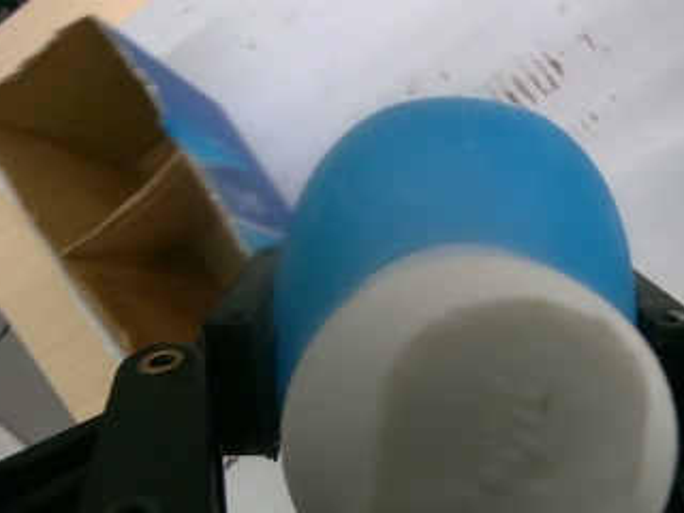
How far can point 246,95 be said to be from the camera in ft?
1.411

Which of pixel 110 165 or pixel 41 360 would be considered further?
pixel 41 360

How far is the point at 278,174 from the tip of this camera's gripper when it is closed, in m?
0.335

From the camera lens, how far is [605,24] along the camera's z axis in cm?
37.3

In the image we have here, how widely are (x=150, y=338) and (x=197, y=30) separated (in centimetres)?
29.0

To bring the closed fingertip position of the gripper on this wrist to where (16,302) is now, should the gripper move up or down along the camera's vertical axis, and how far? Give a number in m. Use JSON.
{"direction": "down", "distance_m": 0.039}

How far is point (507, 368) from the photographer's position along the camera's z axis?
0.053 m

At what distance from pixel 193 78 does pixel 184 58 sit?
0.064 feet

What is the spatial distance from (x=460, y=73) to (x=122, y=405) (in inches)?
15.69

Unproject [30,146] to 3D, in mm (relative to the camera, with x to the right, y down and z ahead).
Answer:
(-205, -73, 326)

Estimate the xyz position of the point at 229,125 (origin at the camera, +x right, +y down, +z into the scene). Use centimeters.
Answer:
(-9.8, -11.6, 42.0)

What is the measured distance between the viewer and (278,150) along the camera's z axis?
42.7cm

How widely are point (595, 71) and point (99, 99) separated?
394 mm

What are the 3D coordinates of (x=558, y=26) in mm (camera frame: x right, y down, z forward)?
(186, -197, 380)

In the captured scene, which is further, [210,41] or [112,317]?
[210,41]

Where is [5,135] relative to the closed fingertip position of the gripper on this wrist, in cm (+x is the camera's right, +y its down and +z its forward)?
(-23.1, -8.4, 19.9)

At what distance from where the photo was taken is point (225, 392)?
0.080 m

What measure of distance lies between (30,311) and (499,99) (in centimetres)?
50.3

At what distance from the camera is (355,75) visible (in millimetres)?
412

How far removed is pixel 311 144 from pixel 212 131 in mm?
101

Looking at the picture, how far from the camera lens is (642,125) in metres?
0.372

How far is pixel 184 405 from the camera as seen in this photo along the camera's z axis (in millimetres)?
66

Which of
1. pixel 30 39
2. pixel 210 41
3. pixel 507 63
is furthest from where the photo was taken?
pixel 30 39

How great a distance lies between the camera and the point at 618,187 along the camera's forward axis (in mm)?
376

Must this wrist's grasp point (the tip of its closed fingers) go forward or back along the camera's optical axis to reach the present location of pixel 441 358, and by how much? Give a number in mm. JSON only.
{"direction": "back", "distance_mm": 58}

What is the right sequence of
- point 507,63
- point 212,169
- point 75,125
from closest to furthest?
point 212,169 → point 75,125 → point 507,63

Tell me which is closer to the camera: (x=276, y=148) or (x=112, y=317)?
(x=112, y=317)
